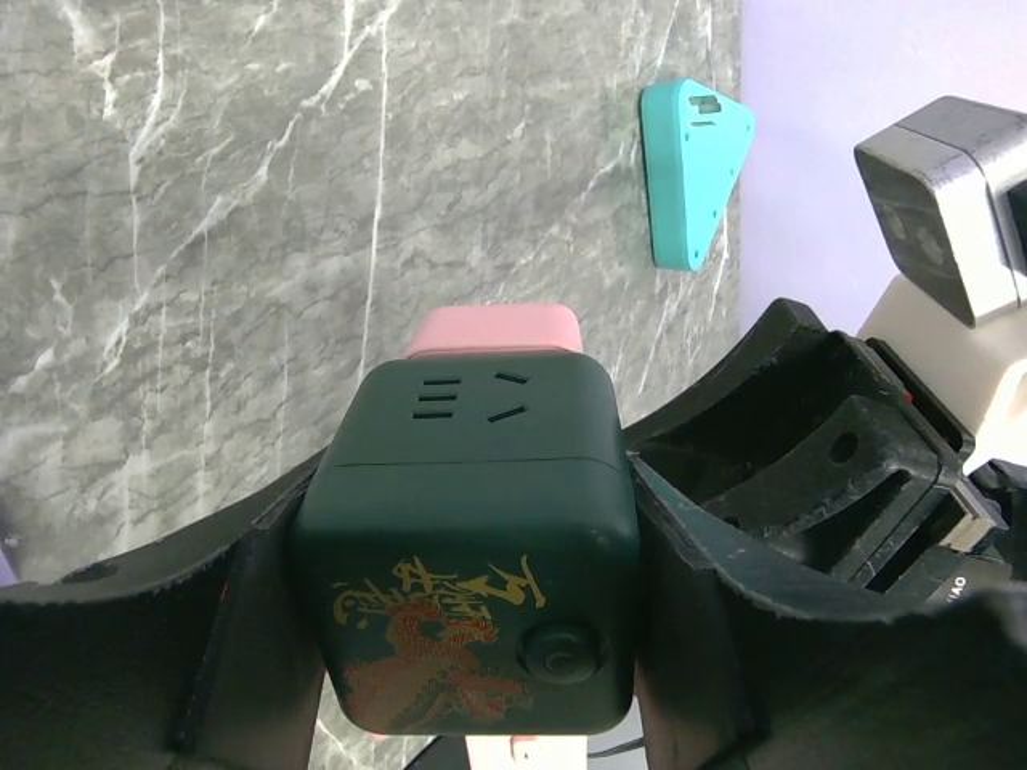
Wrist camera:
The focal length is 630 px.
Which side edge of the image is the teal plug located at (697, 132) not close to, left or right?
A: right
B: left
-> B: left
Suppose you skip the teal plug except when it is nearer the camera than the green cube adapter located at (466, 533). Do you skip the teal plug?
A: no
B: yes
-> B: yes
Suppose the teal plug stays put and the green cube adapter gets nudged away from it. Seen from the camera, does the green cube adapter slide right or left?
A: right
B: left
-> B: left
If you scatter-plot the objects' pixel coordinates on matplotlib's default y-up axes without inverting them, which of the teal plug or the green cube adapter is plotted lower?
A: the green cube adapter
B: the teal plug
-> B: the teal plug
